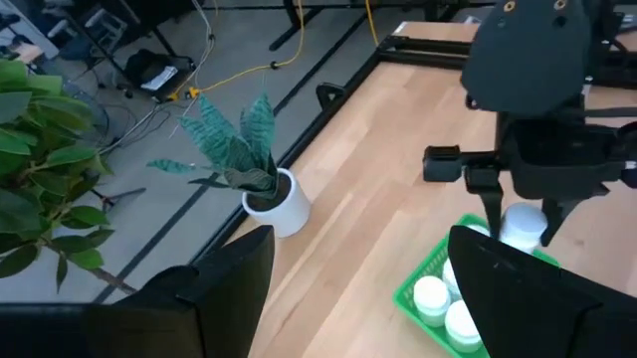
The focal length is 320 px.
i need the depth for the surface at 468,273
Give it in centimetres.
The surface at 468,273 sits about 9.1 centimetres away.

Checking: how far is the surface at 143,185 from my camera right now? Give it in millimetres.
It's 2309 millimetres away.

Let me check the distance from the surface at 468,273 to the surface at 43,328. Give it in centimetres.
Around 9.2 centimetres, point to point.

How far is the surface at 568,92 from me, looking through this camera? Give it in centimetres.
That's 17.9 centimetres.

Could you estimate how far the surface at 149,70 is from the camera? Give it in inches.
It's roughly 123.0 inches from the lens.

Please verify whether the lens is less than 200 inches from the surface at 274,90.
yep

